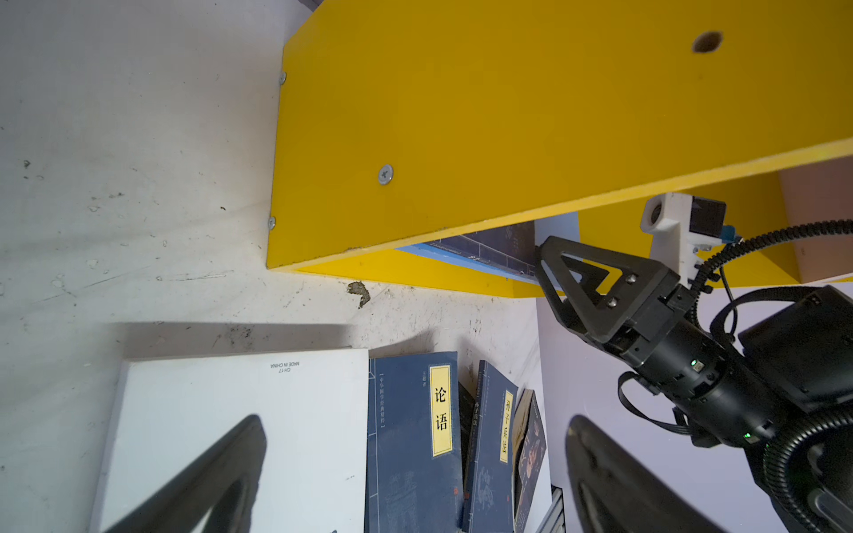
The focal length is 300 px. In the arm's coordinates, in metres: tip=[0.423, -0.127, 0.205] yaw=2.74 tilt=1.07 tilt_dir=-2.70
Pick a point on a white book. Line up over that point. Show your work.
White book: pixel (182, 400)
Spot straight below the gripper: (223, 390)
Offset right in the image ≈ -0.020 m
Offset up in the image ≈ -0.003 m
Image right, in the arm's axes = (cos(yaw), sin(yaw)) = (cos(2.74), sin(2.74)) = (-0.920, 0.391)
Image up, in the arm's axes = (-sin(yaw), cos(yaw)) = (-0.391, -0.920)
Move = offset right * image right + offset up * image up = -0.020 * (-0.920, 0.391) + (-0.003) * (-0.391, -0.920) = (0.020, -0.005) m
Target = tip + move = (0.423, -0.127) + (0.020, -0.005) = (0.443, -0.132) m
Length of the move = sqrt(0.020^2 + (-0.005)^2) = 0.021 m
Already lined up (within 0.02 m)? 0.021 >= 0.02, so no
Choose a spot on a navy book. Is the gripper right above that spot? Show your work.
Navy book: pixel (413, 502)
Spot straight below the gripper: (223, 390)
Offset right in the image ≈ 0.196 m
Offset up in the image ≈ -0.124 m
Image right, in the arm's axes = (cos(yaw), sin(yaw)) = (cos(2.74), sin(2.74)) = (-0.920, 0.391)
Image up, in the arm's axes = (-sin(yaw), cos(yaw)) = (-0.391, -0.920)
Move = offset right * image right + offset up * image up = 0.196 * (-0.920, 0.391) + (-0.124) * (-0.391, -0.920) = (-0.132, 0.191) m
Target = tip + move = (0.423, -0.127) + (-0.132, 0.191) = (0.291, 0.064) m
Length of the move = sqrt((-0.132)^2 + 0.191^2) = 0.232 m
Lined up (within 0.02 m)? 0.232 >= 0.02, so no
